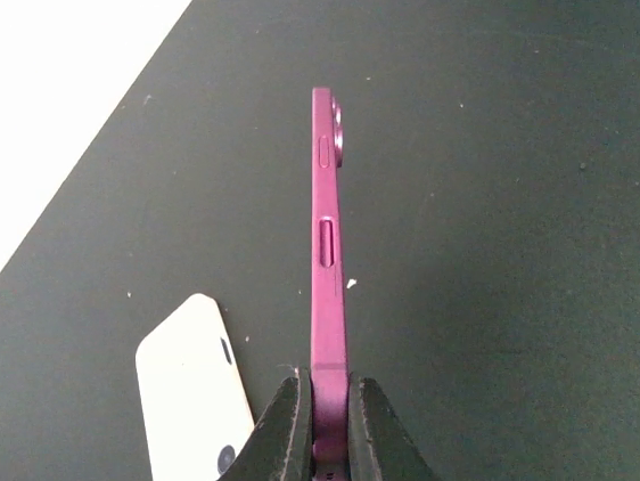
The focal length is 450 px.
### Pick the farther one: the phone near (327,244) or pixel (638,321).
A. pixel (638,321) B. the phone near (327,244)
A.

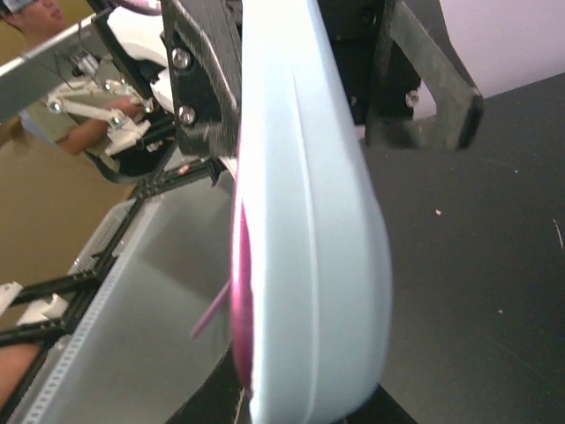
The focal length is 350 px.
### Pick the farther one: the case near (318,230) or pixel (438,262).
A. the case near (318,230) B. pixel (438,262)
B.

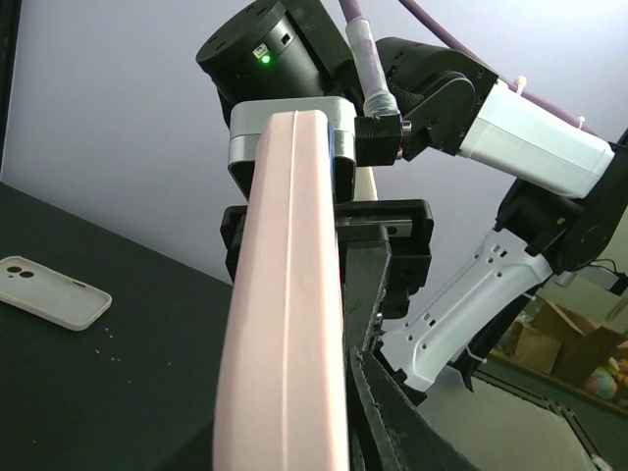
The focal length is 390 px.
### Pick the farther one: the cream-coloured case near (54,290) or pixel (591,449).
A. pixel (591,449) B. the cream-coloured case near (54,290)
A.

